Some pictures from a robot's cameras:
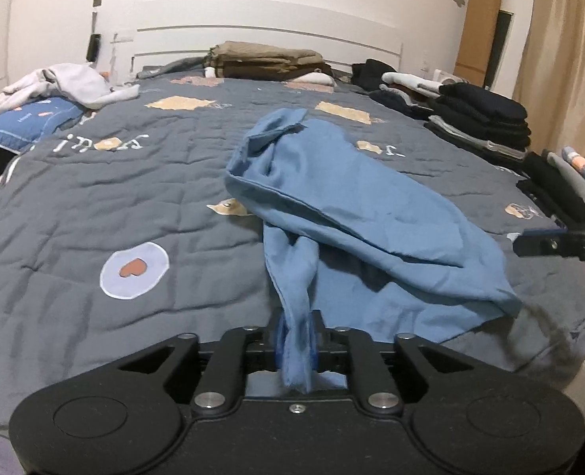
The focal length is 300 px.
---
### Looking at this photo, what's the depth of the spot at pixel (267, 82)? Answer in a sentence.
The spot at pixel (267, 82) sits about 124cm away.

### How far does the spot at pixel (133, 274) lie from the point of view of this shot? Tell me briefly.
Looks like 23cm.

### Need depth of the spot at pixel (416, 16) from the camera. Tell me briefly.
Maybe 151cm.

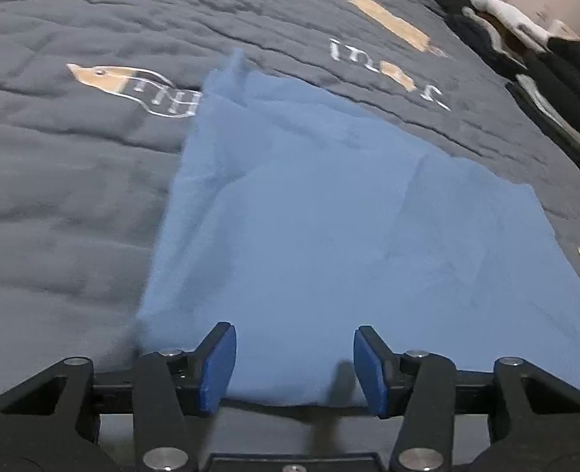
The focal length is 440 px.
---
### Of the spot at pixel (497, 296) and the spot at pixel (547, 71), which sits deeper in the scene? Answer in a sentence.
The spot at pixel (547, 71) is further.

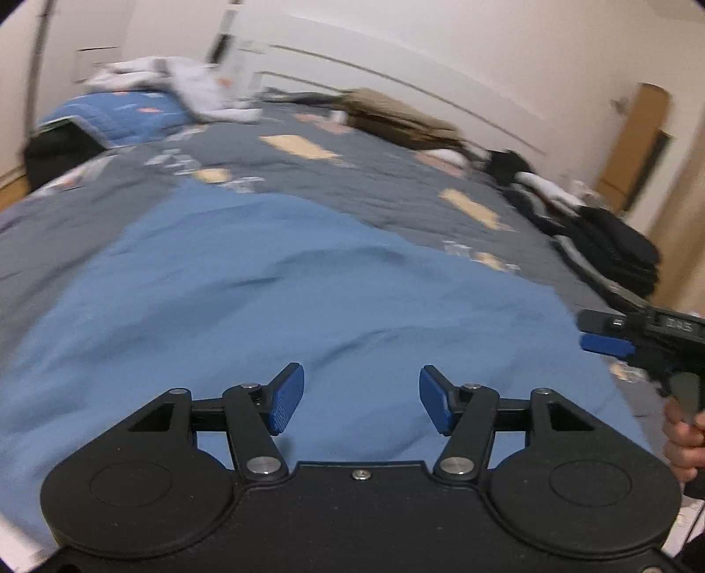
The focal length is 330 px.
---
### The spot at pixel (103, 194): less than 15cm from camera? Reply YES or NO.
NO

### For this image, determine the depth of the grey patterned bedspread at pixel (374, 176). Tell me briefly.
Roughly 83cm from the viewpoint.

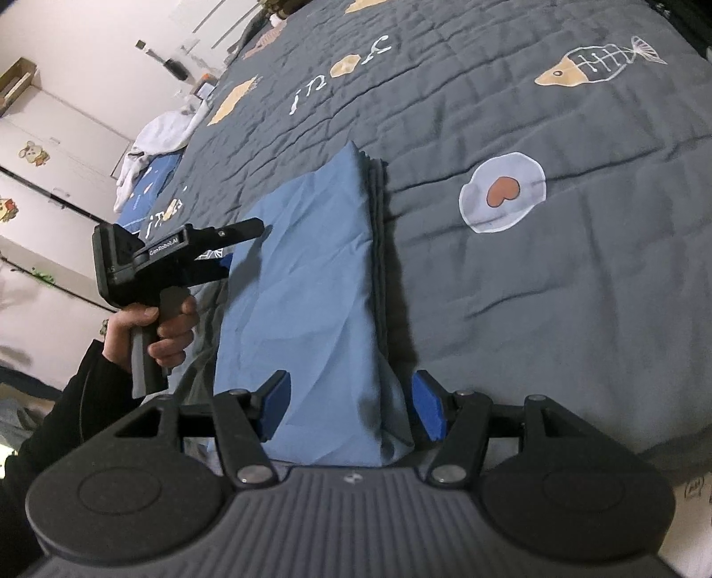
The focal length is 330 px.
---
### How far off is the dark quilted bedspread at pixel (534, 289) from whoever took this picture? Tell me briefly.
Somewhere near 17cm.

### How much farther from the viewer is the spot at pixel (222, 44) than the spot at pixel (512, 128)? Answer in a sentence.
The spot at pixel (222, 44) is farther by 109cm.

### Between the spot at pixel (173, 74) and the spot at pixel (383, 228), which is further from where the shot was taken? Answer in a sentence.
It's the spot at pixel (173, 74).

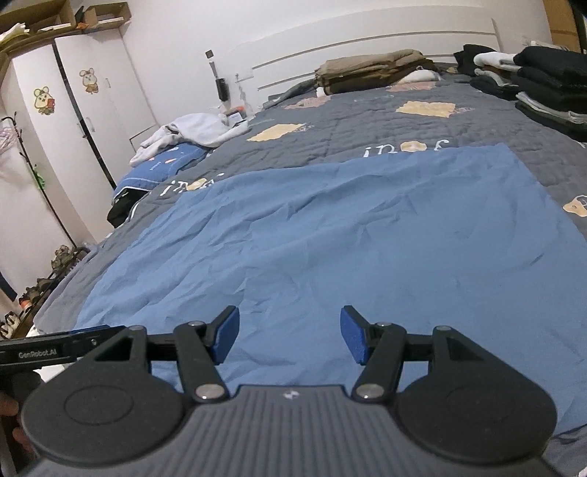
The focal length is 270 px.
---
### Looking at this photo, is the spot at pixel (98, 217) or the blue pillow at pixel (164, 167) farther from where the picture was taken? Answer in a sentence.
The spot at pixel (98, 217) sits farther back.

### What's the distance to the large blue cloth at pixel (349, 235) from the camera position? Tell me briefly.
31cm, roughly.

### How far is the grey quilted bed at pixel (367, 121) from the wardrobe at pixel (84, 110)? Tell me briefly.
Looks like 196cm.

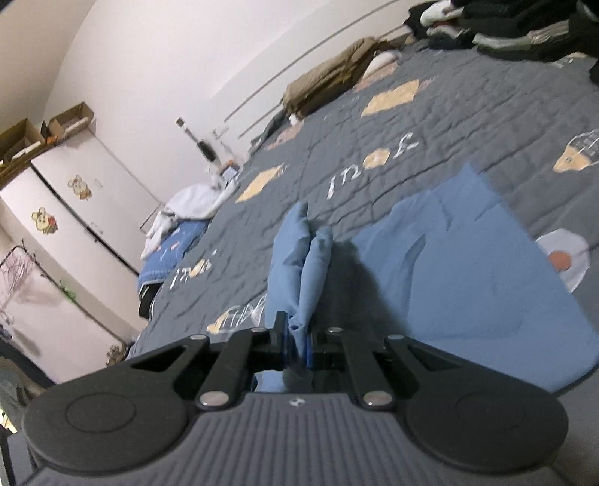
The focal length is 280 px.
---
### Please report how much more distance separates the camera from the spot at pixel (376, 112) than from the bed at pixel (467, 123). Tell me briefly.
By about 34cm.

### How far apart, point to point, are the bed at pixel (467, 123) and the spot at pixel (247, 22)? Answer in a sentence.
My estimate is 165cm.

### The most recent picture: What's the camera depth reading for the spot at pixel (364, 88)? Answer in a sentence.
The spot at pixel (364, 88) sits about 102cm away.

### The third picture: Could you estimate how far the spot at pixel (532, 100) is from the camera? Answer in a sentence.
It's about 152cm away.

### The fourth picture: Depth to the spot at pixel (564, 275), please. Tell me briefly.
About 15cm.

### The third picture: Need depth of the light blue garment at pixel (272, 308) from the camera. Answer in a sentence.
The camera is 29cm from the light blue garment at pixel (272, 308).

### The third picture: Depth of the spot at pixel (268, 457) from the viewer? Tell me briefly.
6cm from the camera.

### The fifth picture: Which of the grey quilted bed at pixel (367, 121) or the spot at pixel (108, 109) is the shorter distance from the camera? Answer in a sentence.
It looks like the grey quilted bed at pixel (367, 121) is nearer.

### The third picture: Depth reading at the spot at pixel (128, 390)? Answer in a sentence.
The spot at pixel (128, 390) sits about 17cm away.

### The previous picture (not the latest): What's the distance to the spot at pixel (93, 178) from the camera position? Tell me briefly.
156cm from the camera.

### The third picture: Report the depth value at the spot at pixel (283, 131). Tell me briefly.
92cm.

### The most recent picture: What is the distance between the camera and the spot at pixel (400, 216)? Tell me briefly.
29cm.

